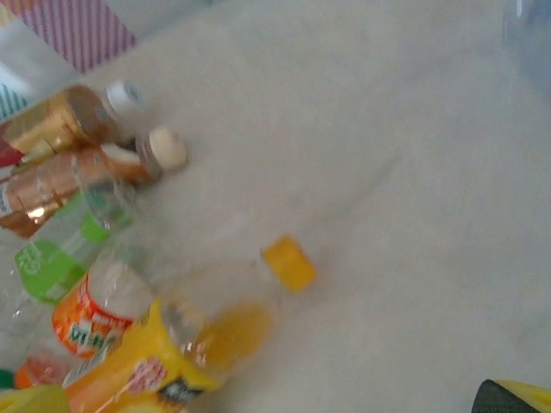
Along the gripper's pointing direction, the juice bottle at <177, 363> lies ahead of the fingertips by 3.7 inches.
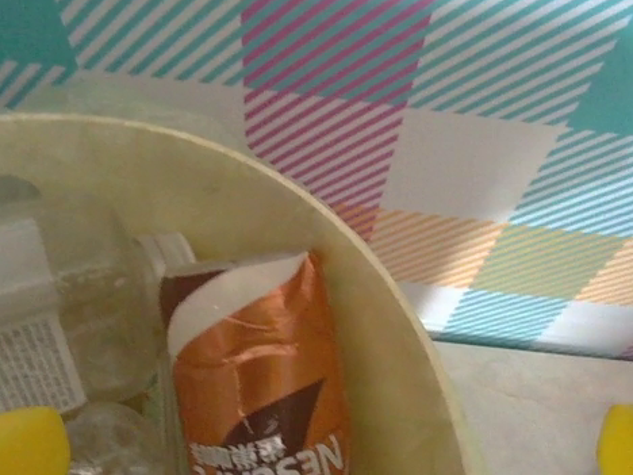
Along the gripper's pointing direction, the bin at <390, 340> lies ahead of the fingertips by 2.7 inches.
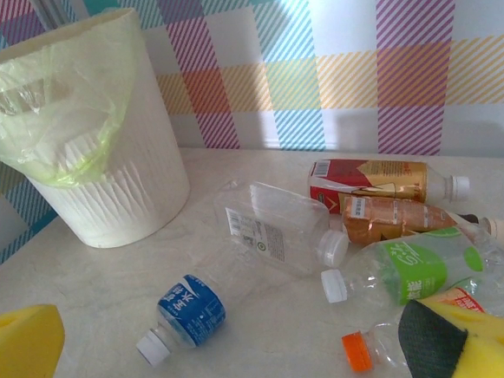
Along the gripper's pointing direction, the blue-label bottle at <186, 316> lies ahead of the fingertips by 7.1 inches.
